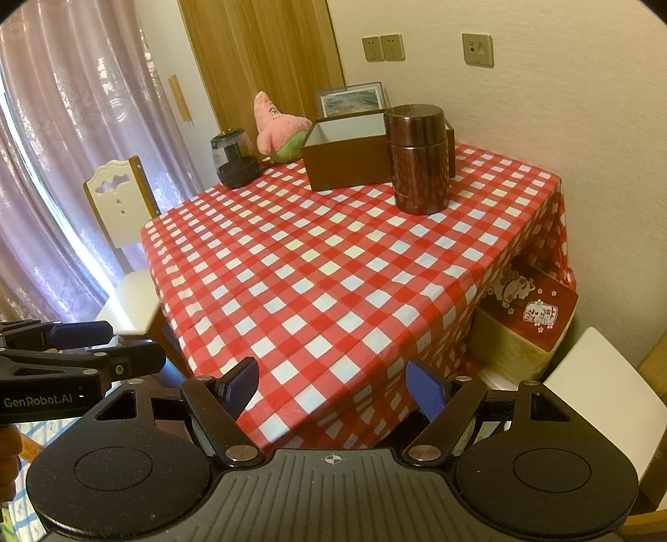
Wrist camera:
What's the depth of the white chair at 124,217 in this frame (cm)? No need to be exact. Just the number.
112
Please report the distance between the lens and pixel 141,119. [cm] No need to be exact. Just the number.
123
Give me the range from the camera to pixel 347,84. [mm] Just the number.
1001
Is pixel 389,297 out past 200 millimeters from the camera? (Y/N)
Y
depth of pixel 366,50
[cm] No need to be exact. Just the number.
82
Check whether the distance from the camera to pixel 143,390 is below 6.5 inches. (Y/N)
Y
